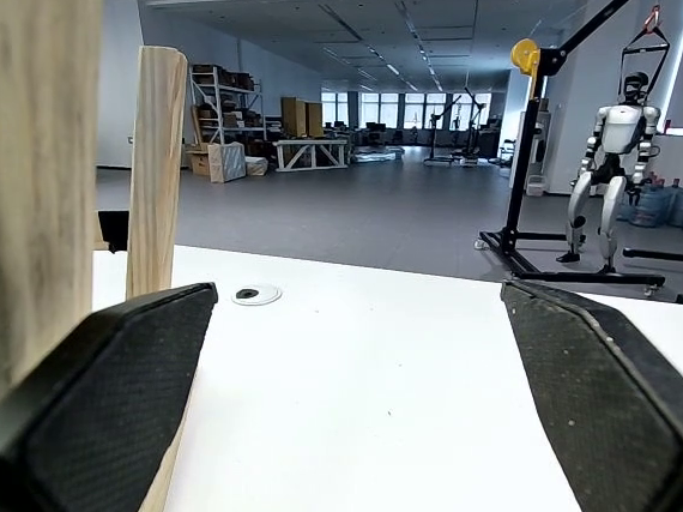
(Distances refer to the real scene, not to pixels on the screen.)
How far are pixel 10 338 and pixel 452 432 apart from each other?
24.9 centimetres

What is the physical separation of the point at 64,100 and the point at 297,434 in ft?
0.765

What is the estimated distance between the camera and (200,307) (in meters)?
0.092

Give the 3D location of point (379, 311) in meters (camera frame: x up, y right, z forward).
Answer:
(-0.063, 0.044, 0.410)

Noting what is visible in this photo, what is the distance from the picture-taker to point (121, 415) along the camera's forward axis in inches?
2.41

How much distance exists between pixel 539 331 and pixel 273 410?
0.230 metres

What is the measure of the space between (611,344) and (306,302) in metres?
0.382

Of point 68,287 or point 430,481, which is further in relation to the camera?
point 430,481

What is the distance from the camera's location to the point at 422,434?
24.4 centimetres

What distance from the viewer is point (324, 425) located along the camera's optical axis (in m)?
0.253

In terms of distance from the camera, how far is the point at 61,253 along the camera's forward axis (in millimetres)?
77

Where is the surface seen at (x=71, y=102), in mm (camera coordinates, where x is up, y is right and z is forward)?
(28, -49, 69)

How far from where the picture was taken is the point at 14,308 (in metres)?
0.070

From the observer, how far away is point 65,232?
0.255 ft

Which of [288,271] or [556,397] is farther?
[288,271]

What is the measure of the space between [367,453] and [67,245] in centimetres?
21.3

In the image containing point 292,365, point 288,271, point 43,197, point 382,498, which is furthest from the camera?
point 288,271

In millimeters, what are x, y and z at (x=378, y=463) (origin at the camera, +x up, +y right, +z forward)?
(-131, 23, 223)

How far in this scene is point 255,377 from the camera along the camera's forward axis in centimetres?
30.2

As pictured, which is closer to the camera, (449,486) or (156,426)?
(156,426)

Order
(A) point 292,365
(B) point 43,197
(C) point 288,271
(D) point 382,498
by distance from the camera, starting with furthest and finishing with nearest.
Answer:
(C) point 288,271 > (A) point 292,365 > (D) point 382,498 > (B) point 43,197

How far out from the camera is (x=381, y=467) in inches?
8.68
